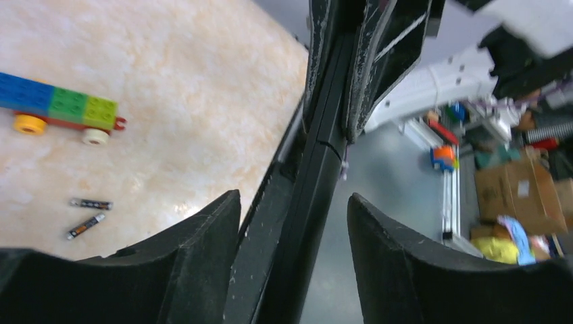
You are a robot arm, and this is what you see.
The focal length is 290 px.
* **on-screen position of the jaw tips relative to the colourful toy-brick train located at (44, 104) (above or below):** below
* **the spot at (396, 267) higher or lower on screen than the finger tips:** lower
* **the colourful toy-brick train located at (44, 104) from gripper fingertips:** 33 centimetres
